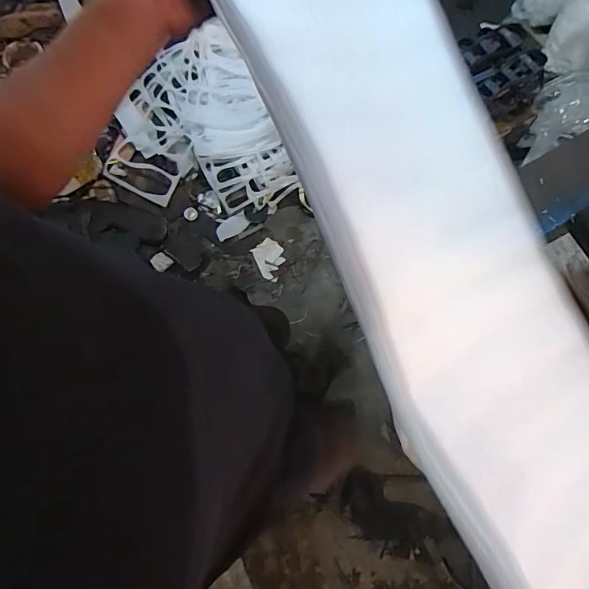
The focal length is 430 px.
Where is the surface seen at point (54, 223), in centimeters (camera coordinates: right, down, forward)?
(-76.1, -23.0, 145.9)

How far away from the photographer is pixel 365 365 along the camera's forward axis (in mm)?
1366

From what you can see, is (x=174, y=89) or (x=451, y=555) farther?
(x=174, y=89)

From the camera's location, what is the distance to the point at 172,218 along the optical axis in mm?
1492

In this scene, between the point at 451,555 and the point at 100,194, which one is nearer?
the point at 451,555

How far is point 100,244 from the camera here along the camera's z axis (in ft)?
4.852

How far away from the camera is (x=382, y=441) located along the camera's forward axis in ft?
4.174

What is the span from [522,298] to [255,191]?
1.097 metres

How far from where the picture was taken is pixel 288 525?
4.199 feet

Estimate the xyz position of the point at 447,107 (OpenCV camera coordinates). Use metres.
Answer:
(0.174, -0.210, 0.461)

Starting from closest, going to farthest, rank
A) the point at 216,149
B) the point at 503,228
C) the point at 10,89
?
the point at 10,89 < the point at 503,228 < the point at 216,149

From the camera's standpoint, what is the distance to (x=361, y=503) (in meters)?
1.268

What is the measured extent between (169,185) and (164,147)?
136mm

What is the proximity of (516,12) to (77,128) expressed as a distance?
5.712 ft

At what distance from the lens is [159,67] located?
1.492 meters

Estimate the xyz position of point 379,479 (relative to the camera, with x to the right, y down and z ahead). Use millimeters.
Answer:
(259, 553, 1271)

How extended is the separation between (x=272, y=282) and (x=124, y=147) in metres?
0.675

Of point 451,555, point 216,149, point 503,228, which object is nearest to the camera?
point 503,228

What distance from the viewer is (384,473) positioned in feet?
4.164

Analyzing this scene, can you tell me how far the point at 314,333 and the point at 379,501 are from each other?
0.545 metres

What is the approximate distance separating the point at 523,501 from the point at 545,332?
180 millimetres

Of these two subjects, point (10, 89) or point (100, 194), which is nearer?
point (10, 89)

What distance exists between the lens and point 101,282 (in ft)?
4.806
